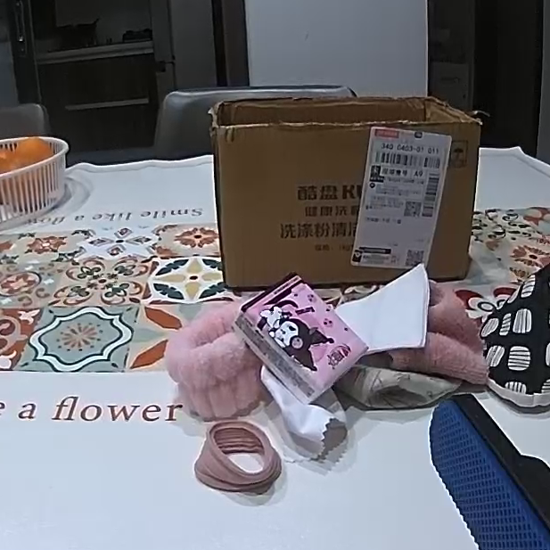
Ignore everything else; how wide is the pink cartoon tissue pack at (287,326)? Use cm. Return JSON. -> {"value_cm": 6.9}
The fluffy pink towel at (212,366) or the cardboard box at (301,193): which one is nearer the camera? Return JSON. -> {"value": "fluffy pink towel"}
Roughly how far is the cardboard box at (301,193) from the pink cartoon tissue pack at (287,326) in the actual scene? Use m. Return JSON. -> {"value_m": 0.159}
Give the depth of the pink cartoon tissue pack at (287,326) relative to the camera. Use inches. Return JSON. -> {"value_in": 12.6}
